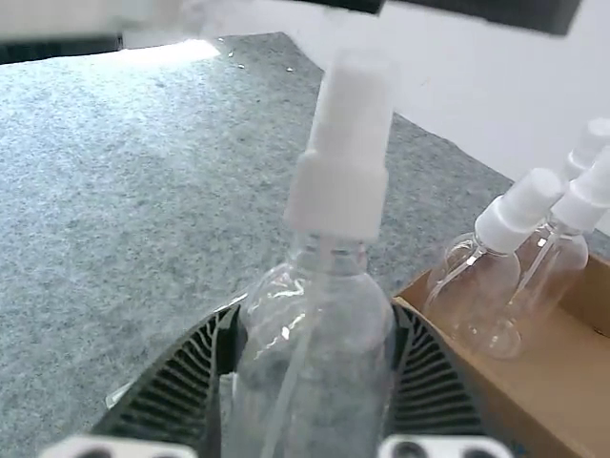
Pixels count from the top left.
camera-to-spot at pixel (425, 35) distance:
0.491 m
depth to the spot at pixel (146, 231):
0.311 m
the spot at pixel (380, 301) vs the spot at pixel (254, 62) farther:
the spot at pixel (254, 62)
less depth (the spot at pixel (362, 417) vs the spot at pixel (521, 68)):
the spot at pixel (362, 417)
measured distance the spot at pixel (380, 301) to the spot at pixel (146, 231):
0.241 m
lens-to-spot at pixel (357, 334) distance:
0.109 m
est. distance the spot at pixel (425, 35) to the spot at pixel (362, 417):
0.476 m
